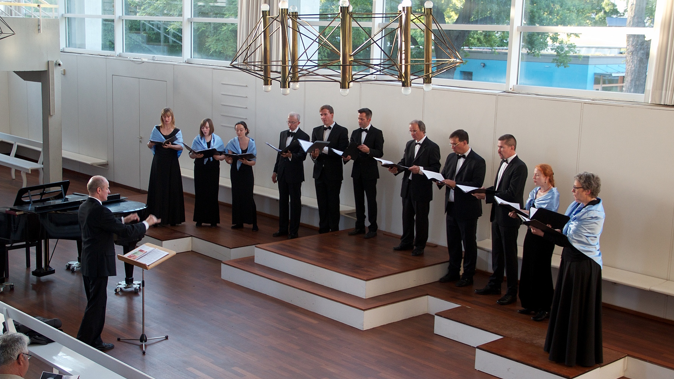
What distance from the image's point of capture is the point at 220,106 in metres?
11.3

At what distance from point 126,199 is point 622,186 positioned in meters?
5.59

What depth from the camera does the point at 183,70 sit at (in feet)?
38.6

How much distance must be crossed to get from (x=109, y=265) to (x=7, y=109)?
12056 mm

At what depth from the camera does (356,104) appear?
30.5ft

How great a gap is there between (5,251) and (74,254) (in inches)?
57.6

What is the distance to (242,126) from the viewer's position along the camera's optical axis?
913 centimetres

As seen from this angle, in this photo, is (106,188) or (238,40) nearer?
(106,188)

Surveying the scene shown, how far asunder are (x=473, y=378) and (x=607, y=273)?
2.07 m

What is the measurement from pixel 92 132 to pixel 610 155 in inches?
417

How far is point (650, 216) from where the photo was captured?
6671 mm

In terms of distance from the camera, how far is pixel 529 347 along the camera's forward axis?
576 cm

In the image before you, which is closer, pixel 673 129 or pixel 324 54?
pixel 673 129

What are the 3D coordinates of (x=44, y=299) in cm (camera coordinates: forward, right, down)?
(721, -315, 118)

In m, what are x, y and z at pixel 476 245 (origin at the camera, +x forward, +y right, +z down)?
(7.43, 1.54, 0.62)

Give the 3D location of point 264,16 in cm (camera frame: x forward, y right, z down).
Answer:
(361, -39, -93)

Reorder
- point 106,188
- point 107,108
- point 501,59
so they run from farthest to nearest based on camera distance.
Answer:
1. point 107,108
2. point 501,59
3. point 106,188

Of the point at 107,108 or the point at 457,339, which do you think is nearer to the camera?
the point at 457,339

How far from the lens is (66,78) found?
14.5m

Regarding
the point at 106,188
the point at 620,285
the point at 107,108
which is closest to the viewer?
the point at 106,188

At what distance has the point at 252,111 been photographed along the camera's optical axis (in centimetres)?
1078

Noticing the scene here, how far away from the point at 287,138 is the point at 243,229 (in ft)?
4.94

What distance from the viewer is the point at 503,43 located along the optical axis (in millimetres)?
8174
